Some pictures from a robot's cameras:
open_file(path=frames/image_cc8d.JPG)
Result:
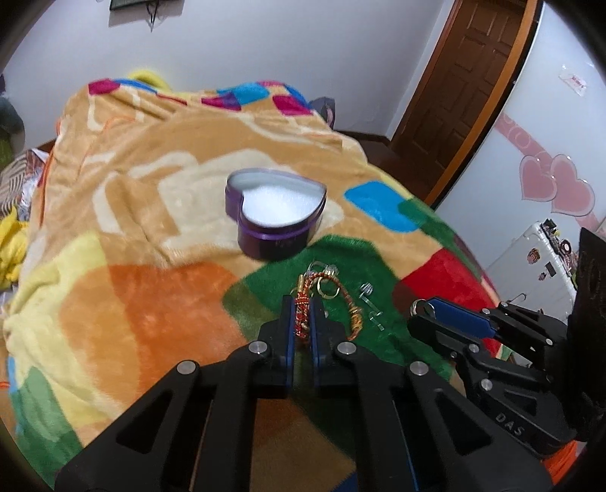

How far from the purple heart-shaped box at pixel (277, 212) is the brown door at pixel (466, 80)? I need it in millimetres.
~1980 mm
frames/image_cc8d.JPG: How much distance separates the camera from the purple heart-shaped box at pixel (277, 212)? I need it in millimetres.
~208 mm
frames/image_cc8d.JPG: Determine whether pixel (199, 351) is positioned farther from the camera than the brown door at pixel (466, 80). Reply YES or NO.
NO
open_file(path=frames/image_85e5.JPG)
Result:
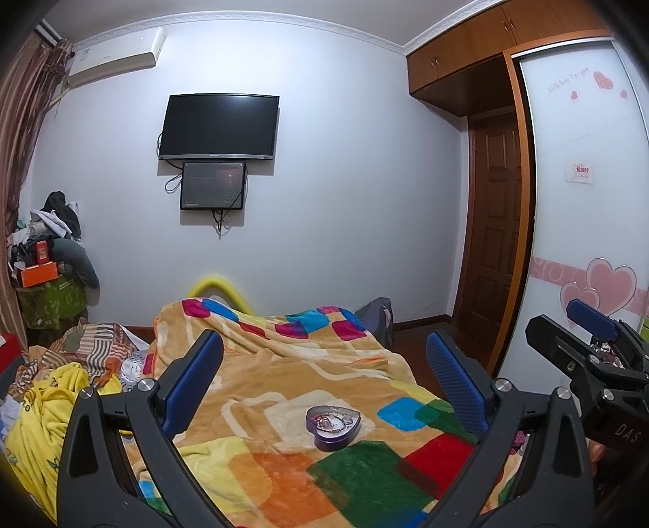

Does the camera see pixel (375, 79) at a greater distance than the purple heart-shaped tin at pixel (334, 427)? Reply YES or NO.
YES
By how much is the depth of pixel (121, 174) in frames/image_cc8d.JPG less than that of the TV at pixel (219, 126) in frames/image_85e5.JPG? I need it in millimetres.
1028 mm
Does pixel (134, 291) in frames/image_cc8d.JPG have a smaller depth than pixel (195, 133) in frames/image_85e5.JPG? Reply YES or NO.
YES
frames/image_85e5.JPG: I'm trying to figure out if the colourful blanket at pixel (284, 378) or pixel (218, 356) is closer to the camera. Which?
pixel (218, 356)
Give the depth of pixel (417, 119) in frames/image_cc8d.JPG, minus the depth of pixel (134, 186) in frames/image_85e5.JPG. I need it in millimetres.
467 mm
